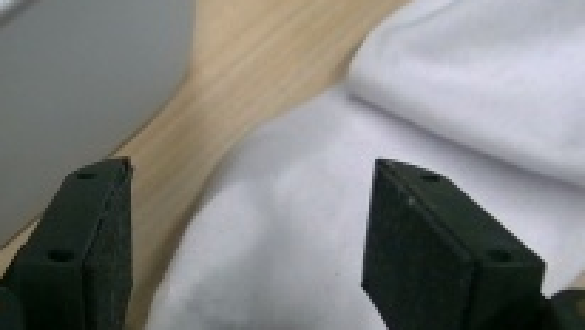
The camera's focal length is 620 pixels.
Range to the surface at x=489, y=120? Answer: 17.7 cm
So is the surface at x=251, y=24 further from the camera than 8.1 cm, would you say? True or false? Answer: True
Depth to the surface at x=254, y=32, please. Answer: 19.3 cm
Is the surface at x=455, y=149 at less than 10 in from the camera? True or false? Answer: True
